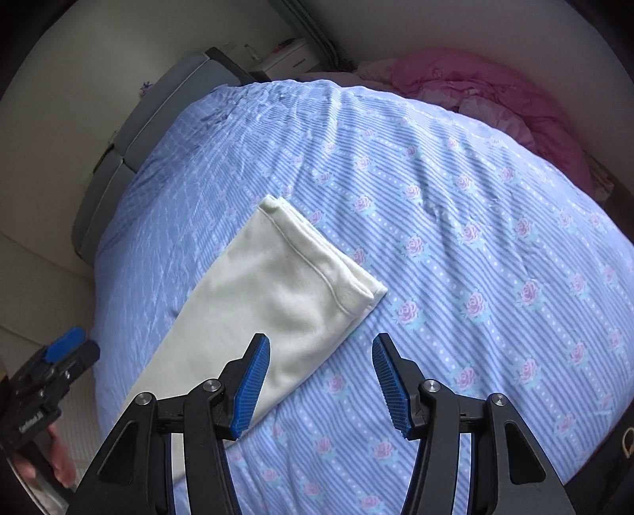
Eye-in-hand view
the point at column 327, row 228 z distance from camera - 0.31 m
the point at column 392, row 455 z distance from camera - 0.18 m
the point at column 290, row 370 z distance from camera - 0.25 m
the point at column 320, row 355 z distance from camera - 0.25 m
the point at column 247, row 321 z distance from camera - 0.32 m
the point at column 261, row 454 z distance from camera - 0.24 m
